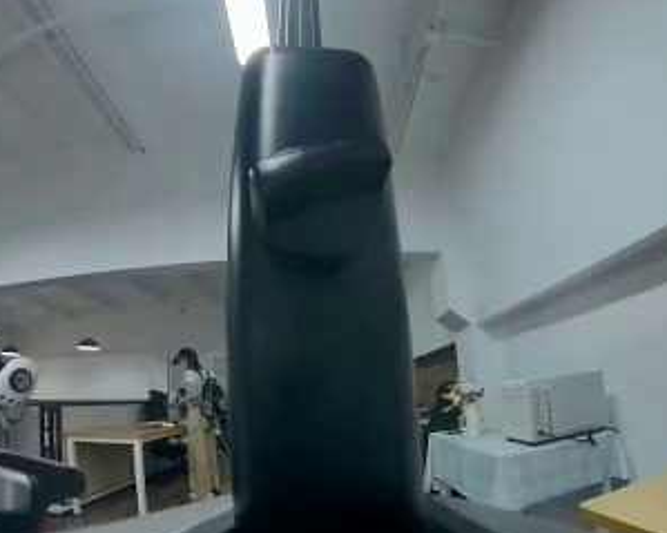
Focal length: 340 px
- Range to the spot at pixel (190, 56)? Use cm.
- 232.7 cm
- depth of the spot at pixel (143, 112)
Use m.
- 2.756 m
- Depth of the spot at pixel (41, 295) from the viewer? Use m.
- 4.286 m
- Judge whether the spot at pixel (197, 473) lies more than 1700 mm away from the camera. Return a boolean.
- true
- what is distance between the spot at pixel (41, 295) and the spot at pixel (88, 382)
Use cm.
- 153.0 cm
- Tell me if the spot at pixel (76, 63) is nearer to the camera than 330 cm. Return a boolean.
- true
